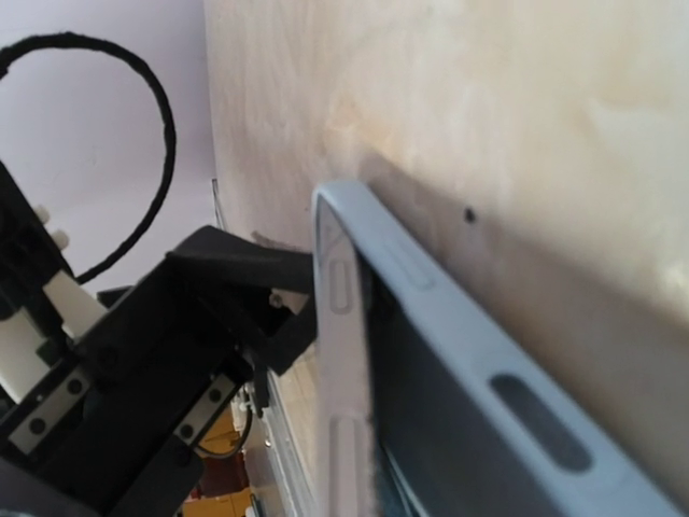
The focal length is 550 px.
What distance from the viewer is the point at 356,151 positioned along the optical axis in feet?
0.482

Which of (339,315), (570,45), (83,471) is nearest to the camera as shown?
(570,45)

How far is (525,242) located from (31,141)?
62.3cm

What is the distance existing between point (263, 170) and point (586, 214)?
246 millimetres

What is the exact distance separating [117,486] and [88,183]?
51.5 centimetres

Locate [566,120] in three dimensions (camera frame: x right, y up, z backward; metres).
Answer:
(0.029, 0.018, -0.067)

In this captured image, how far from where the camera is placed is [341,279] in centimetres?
9.9

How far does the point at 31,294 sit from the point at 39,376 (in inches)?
1.43

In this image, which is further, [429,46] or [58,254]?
[58,254]

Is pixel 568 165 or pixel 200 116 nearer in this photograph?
pixel 568 165

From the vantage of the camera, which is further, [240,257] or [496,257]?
[240,257]

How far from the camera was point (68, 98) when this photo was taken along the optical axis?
0.551m

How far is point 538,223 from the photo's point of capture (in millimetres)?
76

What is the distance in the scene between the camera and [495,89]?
8.1 cm

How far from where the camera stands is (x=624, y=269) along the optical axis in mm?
61

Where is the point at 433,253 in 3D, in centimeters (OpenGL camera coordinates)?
(1.9, 0.1, -11.1)

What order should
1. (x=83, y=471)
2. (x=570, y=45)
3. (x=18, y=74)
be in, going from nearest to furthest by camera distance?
(x=570, y=45), (x=83, y=471), (x=18, y=74)

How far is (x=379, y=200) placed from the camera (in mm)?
124

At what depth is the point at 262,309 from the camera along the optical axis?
21.5cm

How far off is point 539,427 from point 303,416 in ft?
0.804

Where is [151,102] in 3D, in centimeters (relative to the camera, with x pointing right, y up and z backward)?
(-21.0, 17.4, -58.2)

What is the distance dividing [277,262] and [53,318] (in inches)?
3.46

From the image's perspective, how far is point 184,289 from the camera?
0.216 meters
